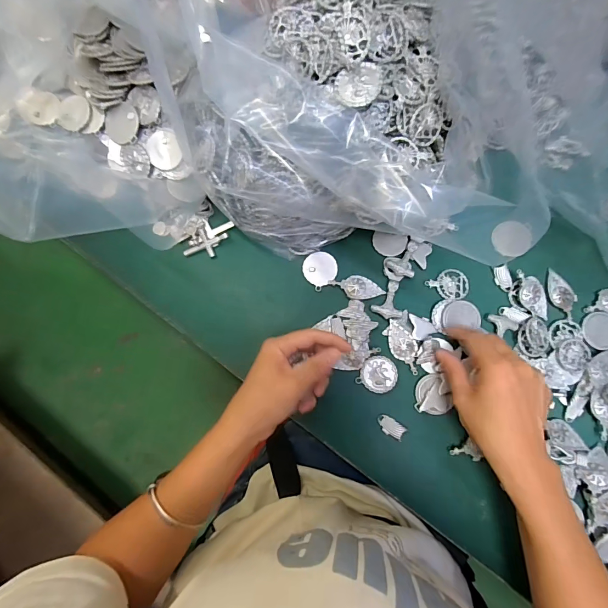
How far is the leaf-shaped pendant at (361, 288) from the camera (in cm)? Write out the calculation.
Edge pixels: (331, 283), (385, 293)
True size ≈ 5.9 cm
Size in the image = sqrt((385 - 331)^2 + (293 - 283)^2) = 55 px
Focal length ≈ 360 px
Distance from the camera = focal length * true size / size in the image = 360 * 5.9 / 55 = 38.6 cm
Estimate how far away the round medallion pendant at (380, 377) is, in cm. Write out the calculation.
Edge pixels: (357, 378), (397, 378)
True size ≈ 4.2 cm
Size in the image = 397 - 357 = 40 px
Distance from the camera = focal length * true size / size in the image = 360 * 4.2 / 40 = 37.8 cm
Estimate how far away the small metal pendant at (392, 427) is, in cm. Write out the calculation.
Edge pixels: (377, 418), (403, 435)
True size ≈ 3.2 cm
Size in the image = sqrt((403 - 377)^2 + (435 - 418)^2) = 31 px
Distance from the camera = focal length * true size / size in the image = 360 * 3.2 / 31 = 37.2 cm
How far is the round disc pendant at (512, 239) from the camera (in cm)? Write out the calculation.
Edge pixels: (491, 239), (533, 239)
True size ≈ 4.6 cm
Size in the image = 533 - 491 = 42 px
Distance from the camera = focal length * true size / size in the image = 360 * 4.6 / 42 = 39.4 cm
